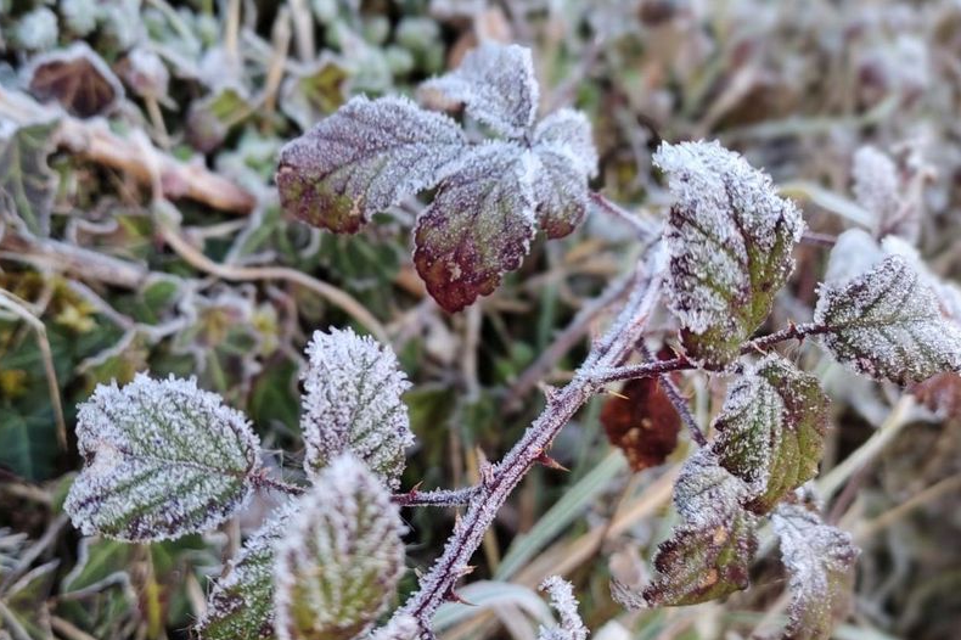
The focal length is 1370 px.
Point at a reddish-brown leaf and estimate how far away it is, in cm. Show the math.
Pixel: (642, 422)
Endpoints: (633, 380), (652, 466)
Size in the image = sqrt((652 - 633)^2 + (466 - 380)^2) = 88 px
True size: about 2.1 cm
Depth = focal length * true size / size in the image = 1370 * 2.1 / 88 = 32.7 cm
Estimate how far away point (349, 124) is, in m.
0.299
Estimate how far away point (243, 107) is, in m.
0.375
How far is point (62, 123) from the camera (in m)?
0.337
